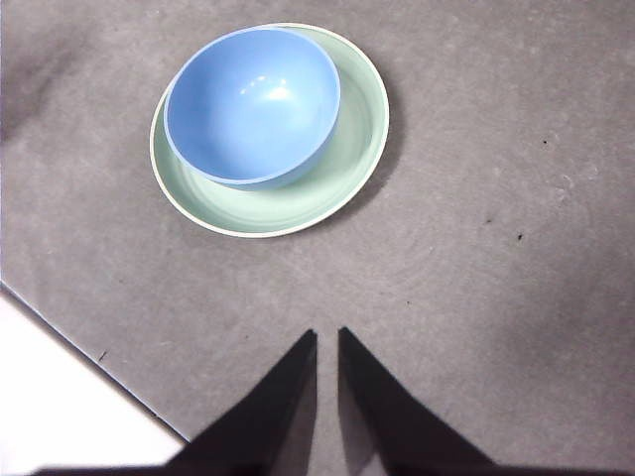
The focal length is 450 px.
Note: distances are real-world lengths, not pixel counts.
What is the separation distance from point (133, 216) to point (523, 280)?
12.57 inches

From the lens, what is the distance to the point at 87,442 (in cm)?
32.9

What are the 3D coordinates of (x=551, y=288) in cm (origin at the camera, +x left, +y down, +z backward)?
(-16.0, 3.7, -32.0)

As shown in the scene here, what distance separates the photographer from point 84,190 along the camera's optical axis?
1.324 ft

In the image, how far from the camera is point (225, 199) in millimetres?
371

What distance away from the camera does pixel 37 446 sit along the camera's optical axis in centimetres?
33.3

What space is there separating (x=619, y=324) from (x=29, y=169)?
506 mm

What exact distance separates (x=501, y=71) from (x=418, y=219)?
152 mm

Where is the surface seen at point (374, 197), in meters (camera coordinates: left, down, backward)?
(-0.040, -0.031, -0.361)

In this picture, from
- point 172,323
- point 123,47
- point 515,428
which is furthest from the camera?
point 123,47

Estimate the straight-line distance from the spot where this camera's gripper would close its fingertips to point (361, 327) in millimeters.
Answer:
211

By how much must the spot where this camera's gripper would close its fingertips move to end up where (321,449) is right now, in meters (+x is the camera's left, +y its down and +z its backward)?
(0.003, 0.116, -0.183)

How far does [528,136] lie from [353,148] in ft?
0.457

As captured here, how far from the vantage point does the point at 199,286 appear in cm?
35.8

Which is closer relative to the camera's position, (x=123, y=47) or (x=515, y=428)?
(x=515, y=428)

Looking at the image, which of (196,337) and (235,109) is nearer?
(196,337)

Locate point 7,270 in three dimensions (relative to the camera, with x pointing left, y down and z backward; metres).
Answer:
(0.275, 0.029, -0.388)

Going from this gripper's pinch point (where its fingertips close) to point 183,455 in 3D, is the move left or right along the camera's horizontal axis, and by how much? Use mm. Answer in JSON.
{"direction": "left", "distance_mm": 23}

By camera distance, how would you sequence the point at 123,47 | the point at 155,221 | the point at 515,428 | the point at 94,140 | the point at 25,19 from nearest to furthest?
1. the point at 515,428
2. the point at 155,221
3. the point at 94,140
4. the point at 123,47
5. the point at 25,19

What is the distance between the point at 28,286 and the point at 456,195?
0.363 meters

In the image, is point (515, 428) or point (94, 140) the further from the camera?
point (94, 140)

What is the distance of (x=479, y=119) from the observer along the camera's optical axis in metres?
0.370

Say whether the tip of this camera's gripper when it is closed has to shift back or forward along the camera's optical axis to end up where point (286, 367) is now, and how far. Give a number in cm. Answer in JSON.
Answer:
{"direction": "back", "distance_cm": 2.6}

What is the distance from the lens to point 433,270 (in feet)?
1.099

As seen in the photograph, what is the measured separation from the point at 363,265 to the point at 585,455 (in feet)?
0.620

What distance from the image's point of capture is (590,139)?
351 mm

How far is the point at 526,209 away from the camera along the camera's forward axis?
13.40 inches
